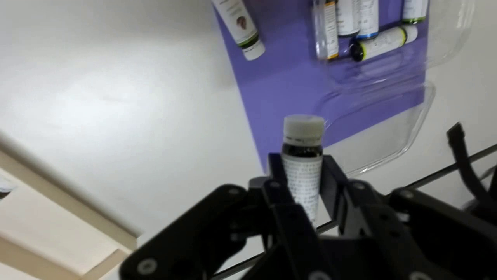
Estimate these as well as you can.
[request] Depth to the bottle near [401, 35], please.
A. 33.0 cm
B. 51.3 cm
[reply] A
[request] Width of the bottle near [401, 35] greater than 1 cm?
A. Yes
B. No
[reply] A
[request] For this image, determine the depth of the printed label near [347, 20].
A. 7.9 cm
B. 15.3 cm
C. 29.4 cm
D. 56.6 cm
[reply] C
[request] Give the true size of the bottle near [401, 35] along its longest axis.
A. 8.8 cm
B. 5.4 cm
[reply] A
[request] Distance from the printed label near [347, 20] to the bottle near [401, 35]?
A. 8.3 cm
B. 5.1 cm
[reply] A
